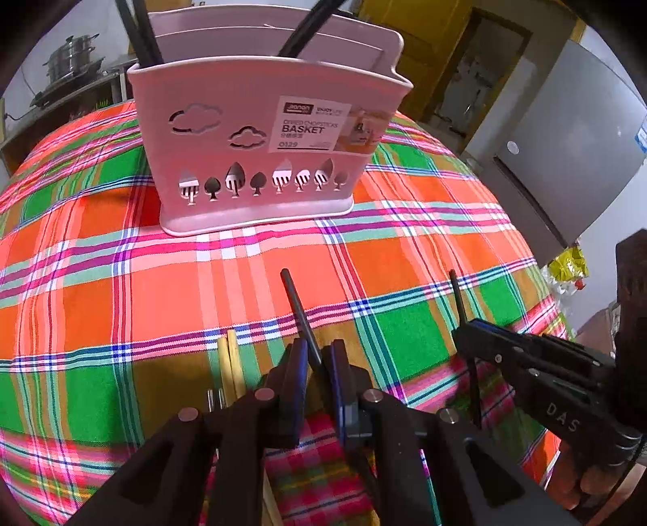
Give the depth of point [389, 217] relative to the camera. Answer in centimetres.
Roughly 19.2 centimeters
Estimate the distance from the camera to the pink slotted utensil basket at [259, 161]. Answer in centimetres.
Roughly 12.3 centimeters
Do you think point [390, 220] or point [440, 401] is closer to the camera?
Point [440, 401]
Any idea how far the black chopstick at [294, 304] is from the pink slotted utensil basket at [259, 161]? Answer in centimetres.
Roughly 8.2 centimeters
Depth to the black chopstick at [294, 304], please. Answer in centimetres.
Roughly 13.6 centimeters
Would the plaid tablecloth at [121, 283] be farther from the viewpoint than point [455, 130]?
No
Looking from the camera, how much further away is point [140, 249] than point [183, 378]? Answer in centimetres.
Roughly 2.4 centimeters
